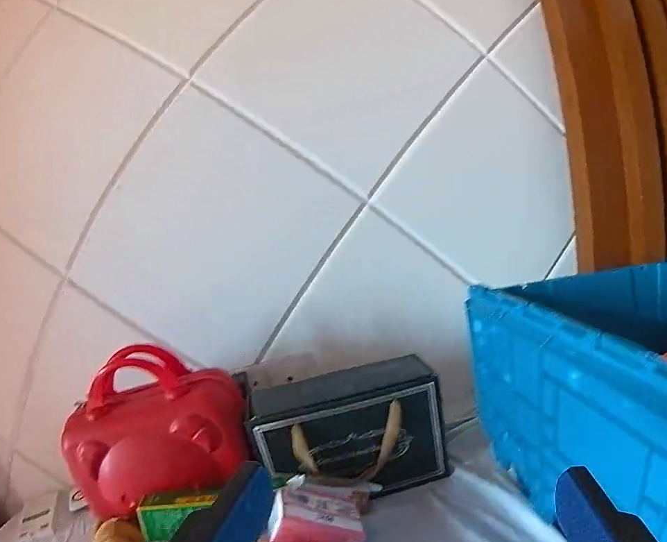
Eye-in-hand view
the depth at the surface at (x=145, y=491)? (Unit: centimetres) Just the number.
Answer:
48.9
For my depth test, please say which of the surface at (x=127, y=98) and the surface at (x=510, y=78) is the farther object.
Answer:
surface at (x=510, y=78)
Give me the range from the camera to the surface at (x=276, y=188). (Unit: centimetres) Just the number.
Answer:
76.0
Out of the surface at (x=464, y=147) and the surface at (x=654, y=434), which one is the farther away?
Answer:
surface at (x=464, y=147)
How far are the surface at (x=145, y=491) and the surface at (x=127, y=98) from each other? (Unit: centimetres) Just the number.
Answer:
66.4
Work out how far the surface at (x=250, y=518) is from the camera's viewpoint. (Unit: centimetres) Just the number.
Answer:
9.3
